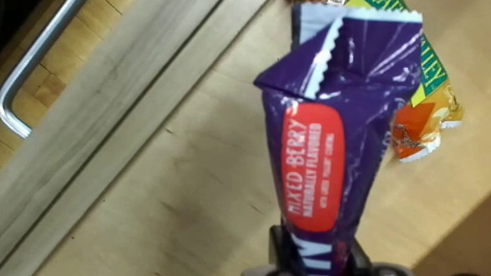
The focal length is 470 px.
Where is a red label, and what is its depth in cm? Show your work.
Position in the image: (313, 127)
Edges: (281, 167), (343, 167)
Apparent span = 343 - 281 = 62 px
Actual span ≈ 1.6 cm
Depth = focal length * actual span / apparent span = 470 * 1.6 / 62 = 12.1 cm
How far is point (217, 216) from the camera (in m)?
0.290
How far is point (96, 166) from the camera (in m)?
0.178
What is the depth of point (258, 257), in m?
0.301
